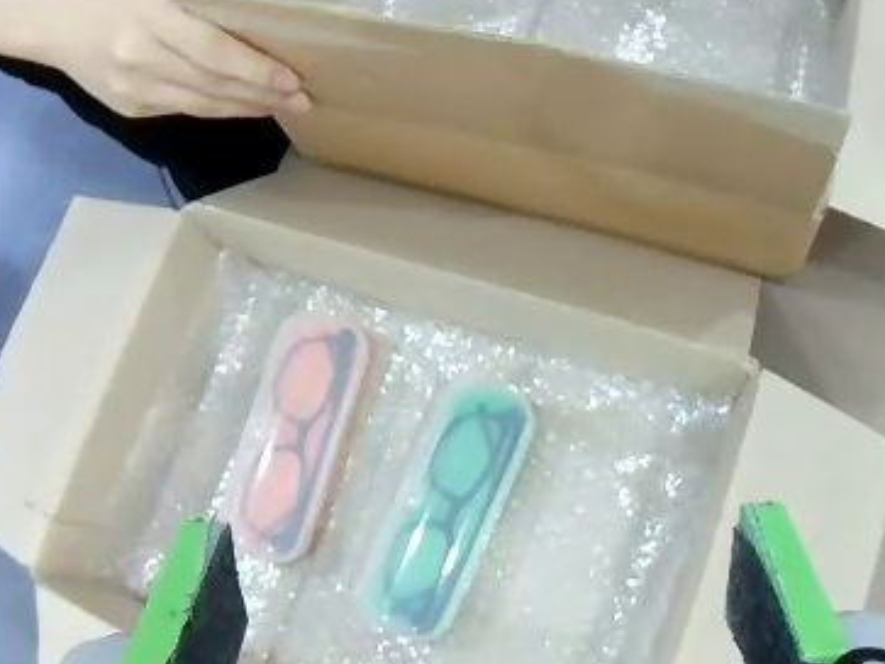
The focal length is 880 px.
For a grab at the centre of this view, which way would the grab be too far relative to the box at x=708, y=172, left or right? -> left
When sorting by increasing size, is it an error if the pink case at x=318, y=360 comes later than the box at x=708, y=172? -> yes
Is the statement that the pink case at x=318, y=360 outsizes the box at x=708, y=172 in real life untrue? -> yes
